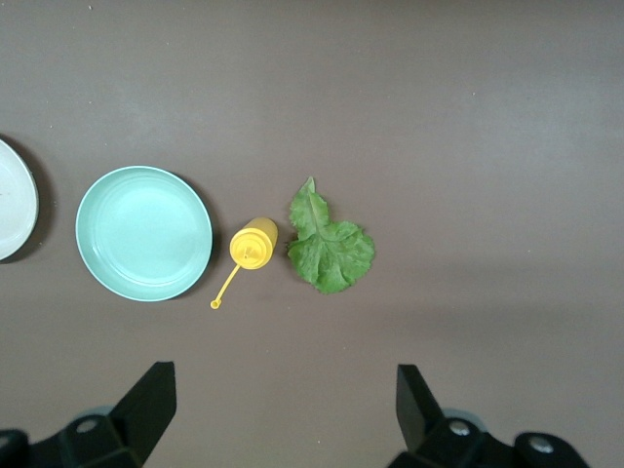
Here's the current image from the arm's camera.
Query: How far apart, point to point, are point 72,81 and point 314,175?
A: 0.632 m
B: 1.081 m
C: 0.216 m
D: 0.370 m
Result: D
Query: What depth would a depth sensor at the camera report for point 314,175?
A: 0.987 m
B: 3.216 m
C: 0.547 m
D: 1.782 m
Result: C
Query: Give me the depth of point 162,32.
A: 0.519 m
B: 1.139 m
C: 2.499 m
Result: A
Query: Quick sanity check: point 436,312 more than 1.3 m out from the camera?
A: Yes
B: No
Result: B
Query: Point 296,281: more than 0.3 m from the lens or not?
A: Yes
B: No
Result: A
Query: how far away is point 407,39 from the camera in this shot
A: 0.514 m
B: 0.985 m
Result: A
